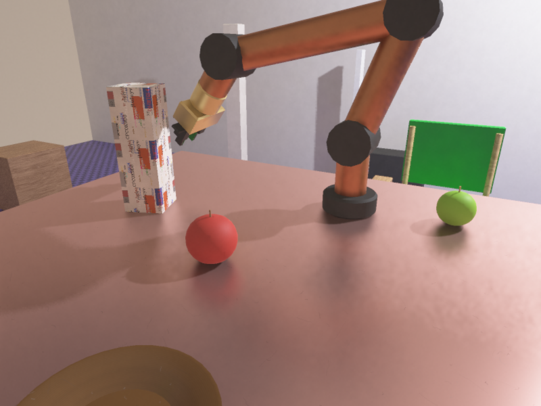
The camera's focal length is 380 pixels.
<question>Please tell me the depth of pixel (340, 266) as seen from the camera. Tell me briefly.</question>
<answer>The camera is 51.2 centimeters from pixel (340, 266).</answer>
<question>Is the camera closer to the box at (143, 145) than to pixel (219, 304)? Reply YES or NO.</question>
<answer>NO.</answer>
<question>Guess how far pixel (422, 124) is from the lens. Tell me briefly.</question>
<answer>Roughly 188.9 centimeters.</answer>
<question>Give me the range from the camera to pixel (397, 13). Tell me briefly.</question>
<answer>Roughly 52.1 centimeters from the viewpoint.</answer>
<question>How far apart, point to point, are the box at (143, 145) and pixel (219, 304)? Tell me briefly.</question>
<answer>~32.2 centimeters</answer>
